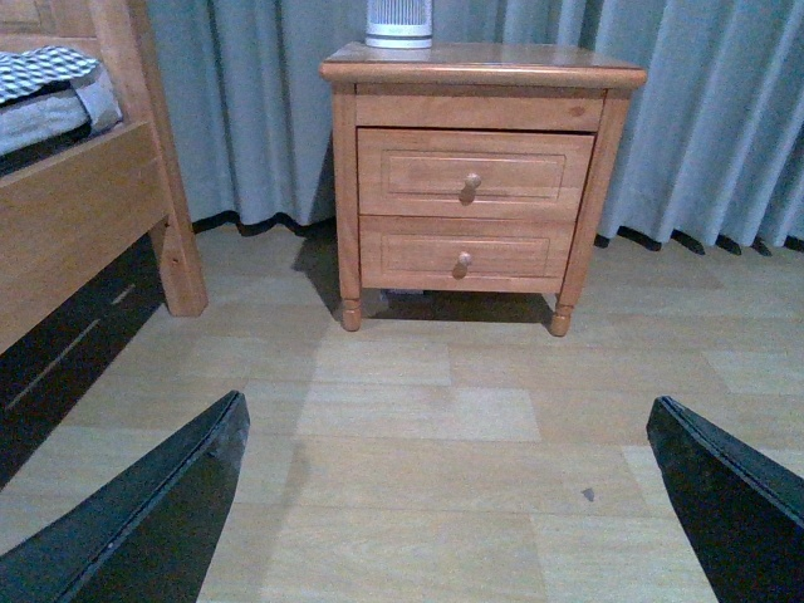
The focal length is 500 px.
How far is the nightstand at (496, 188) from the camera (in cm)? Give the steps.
True size ≈ 44.1 cm
Edge pixels: (336, 184), (606, 192)
Apparent size = √((606 − 336)² + (192 − 184)²) = 270 px
Depth = focal length × true size ÷ apparent size = 500 × 44.1 ÷ 270 = 81.7 cm
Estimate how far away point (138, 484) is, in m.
0.072
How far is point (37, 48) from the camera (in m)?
0.749
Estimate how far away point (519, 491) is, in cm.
68.1
